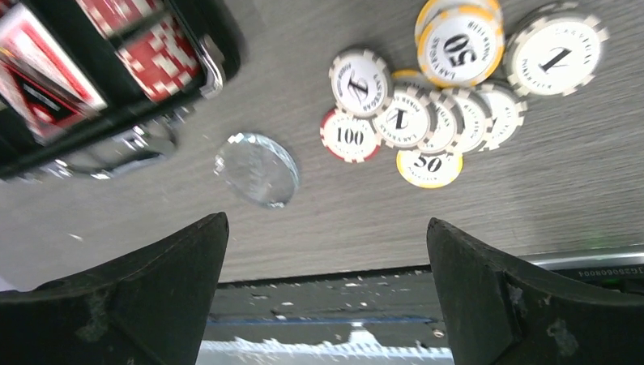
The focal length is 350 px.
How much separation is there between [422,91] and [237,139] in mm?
135

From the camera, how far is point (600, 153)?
0.18 metres

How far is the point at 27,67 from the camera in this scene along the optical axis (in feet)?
0.78

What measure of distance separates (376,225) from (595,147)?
14.5 centimetres

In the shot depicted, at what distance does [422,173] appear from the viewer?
0.22m

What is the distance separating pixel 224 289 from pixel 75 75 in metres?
0.26

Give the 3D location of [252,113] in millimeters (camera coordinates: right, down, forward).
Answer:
(-47, -46, 238)

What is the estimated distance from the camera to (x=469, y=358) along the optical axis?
0.10 m

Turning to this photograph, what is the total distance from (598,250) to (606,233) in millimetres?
16

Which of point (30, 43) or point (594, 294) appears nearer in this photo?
point (594, 294)

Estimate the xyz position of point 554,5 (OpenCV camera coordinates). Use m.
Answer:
(0.102, -0.078, 0.150)

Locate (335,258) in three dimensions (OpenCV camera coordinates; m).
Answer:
(0.012, 0.066, 0.306)

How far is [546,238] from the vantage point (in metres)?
0.23

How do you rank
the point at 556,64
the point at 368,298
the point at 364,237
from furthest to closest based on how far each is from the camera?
1. the point at 368,298
2. the point at 364,237
3. the point at 556,64

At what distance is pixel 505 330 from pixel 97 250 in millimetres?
481

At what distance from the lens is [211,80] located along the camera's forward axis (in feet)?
0.62

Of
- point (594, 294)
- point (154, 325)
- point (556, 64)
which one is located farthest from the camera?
point (556, 64)

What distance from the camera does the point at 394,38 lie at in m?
0.18

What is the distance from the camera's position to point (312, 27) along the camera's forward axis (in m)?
0.19

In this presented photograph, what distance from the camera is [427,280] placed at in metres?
0.29

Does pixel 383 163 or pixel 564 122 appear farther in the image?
pixel 383 163

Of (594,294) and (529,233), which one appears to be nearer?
(594,294)

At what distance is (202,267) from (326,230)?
0.552 ft
